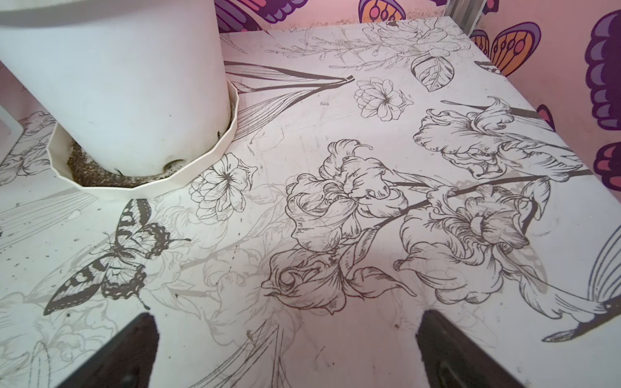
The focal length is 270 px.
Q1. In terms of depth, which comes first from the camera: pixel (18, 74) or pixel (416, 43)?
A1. pixel (18, 74)

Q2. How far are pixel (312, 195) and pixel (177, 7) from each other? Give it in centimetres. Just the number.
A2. 14.6

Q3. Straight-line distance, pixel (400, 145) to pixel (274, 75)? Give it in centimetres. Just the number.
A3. 15.7

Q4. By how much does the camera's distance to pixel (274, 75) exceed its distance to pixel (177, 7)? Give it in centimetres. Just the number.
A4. 15.9

